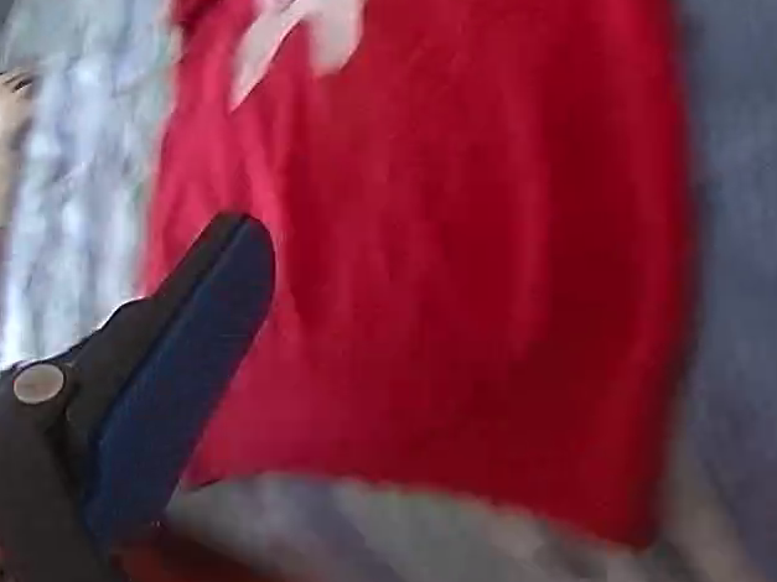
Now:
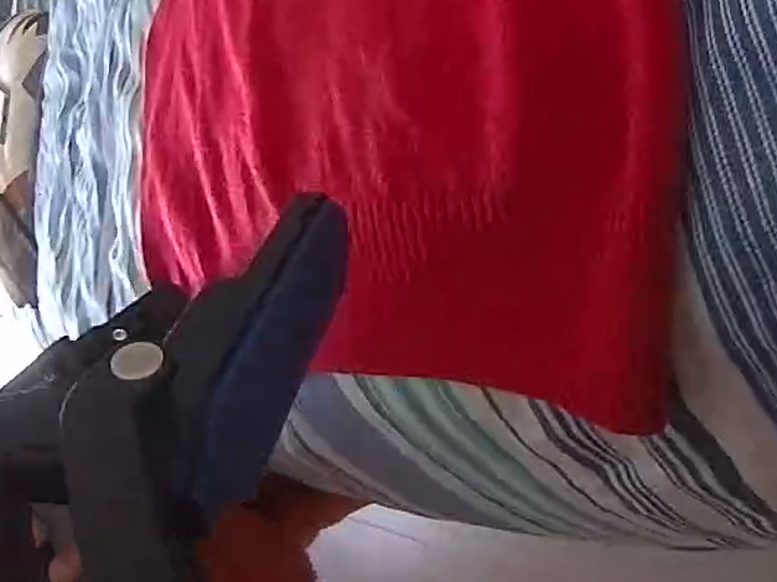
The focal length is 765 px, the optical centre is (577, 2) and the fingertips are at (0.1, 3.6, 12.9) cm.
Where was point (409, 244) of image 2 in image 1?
[433, 384]
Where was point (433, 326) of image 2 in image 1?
[446, 451]
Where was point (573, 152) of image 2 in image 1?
[591, 326]
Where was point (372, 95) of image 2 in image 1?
[407, 254]
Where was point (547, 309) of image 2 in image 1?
[556, 447]
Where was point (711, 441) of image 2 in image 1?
[690, 560]
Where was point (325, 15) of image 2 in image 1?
[363, 172]
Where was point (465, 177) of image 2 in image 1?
[491, 336]
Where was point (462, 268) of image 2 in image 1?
[480, 408]
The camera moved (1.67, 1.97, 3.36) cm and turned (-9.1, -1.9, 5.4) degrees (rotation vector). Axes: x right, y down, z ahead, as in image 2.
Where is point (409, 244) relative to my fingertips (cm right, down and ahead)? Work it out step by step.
Match in image 1: (433, 384)
Lens distortion: large, but it has little effect on this depth
Corrected for the turn = (433, 384) rotated by (9.1, 1.9, -5.4) degrees = (496, 251)
Disparity in x = 496 − 409 = 87 px
Pixels from centre = 496 − 577 = -81 px
Depth = (focal length × move right − pixels from centre × move ahead) ÷ disparity = (765 × 1.67 − (-81) × 3.36) ÷ 87 = (1277.55 − (-272.16)) ÷ 87 = 1549.71 ÷ 87 = 17.8 cm
Right of the camera ≈ -4.1 cm
Down from the camera ≈ 6.0 cm
From the fingertips = (right, down, depth) − fingertips = (-4.1, 6.0, 17.8) − (0.1, 3.6, 12.9) = (-4.2, 2.4, 4.9) cm
Between the fingers? no
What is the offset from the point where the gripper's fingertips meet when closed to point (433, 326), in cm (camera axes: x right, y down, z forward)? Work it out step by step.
Match in image 1: (446, 451)
Lens distortion: large, but it has little effect on this depth
Corrected for the turn = (446, 451) rotated by (9.1, 1.9, -5.4) degrees = (515, 307)
Disparity in x = 515 − 433 = 82 px
Pixels from centre = 515 − 577 = -62 px
Depth = (focal length × move right − pixels from centre × move ahead) ÷ disparity = (765 × 1.67 − (-62) × 3.36) ÷ 82 = (1277.55 − (-208.32)) ÷ 82 = 1485.87 ÷ 82 = 18.1 cm
Right of the camera ≈ -3.7 cm
Down from the camera ≈ 8.3 cm
From the fingertips = (right, down, depth) − fingertips = (-3.7, 8.3, 18.1) − (0.1, 3.6, 12.9) = (-3.8, 4.7, 5.2) cm
Between the fingers? no
